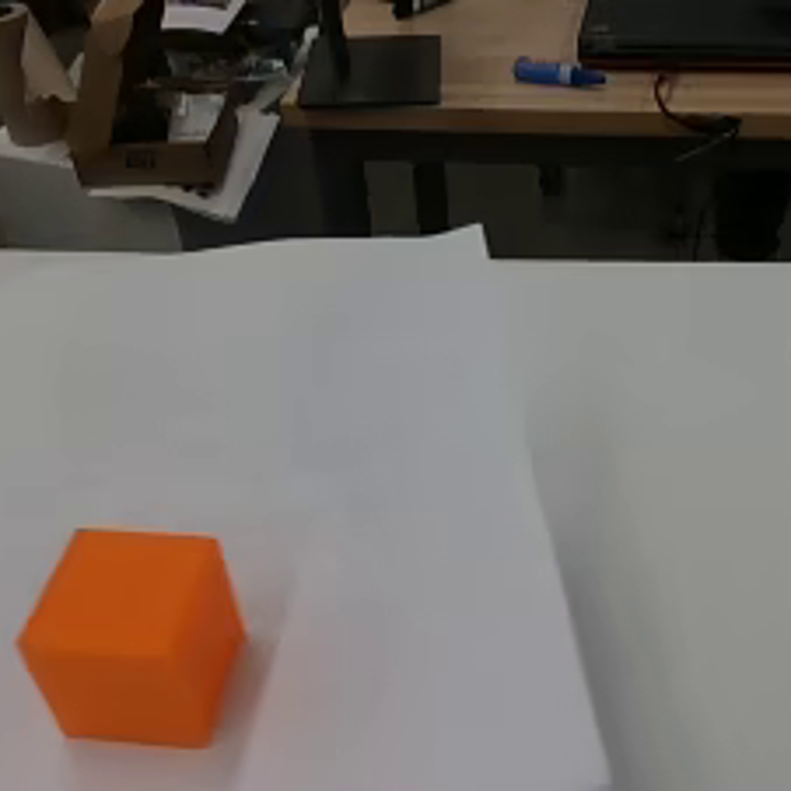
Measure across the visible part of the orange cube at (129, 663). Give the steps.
Real span ≈ 5.5 cm
Edge pixels: (126, 741), (136, 535)
Span in the image = sqrt((136 - 126)^2 + (741 - 535)^2) = 206 px
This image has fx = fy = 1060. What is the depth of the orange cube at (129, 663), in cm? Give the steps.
Depth = focal length * real span / span in the image = 1060 * 5.5 / 206 = 28.3 cm
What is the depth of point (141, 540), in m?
0.29
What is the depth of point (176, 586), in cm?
27.8
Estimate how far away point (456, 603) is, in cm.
31.9
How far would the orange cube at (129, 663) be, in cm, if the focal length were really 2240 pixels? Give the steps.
Depth = focal length * real span / span in the image = 2240 * 5.5 / 206 = 59.8 cm
